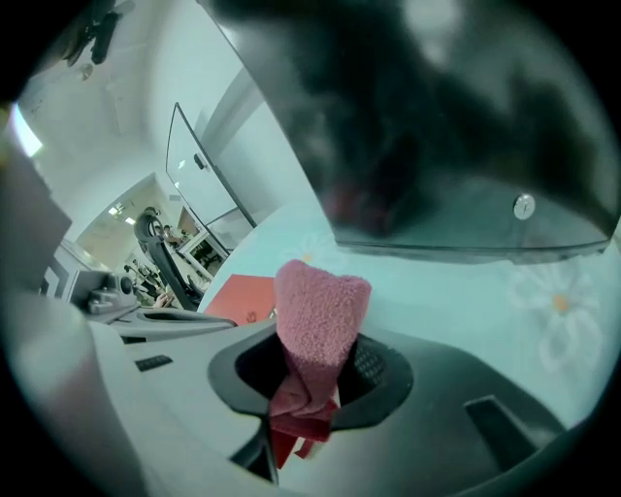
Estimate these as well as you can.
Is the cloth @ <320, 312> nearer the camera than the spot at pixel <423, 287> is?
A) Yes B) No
A
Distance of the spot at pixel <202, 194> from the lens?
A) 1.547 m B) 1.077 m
B
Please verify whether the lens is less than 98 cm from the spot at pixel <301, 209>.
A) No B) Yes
B
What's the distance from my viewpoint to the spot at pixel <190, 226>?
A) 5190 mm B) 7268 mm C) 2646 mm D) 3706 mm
C
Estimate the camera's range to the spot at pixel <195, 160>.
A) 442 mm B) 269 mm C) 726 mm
C
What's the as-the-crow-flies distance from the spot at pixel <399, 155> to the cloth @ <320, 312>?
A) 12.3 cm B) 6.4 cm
A
